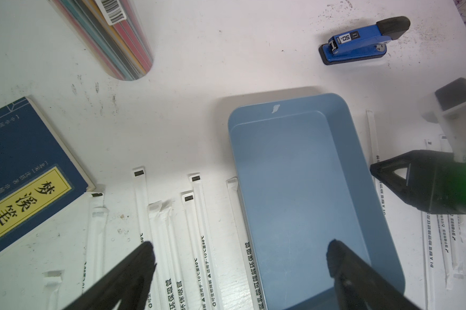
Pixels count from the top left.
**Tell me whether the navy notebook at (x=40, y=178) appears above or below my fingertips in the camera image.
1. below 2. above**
2

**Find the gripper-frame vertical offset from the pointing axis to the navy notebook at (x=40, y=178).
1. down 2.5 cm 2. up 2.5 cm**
1

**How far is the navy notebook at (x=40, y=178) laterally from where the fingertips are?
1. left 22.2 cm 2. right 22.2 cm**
1

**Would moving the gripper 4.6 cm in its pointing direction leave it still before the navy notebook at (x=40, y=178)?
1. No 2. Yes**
2

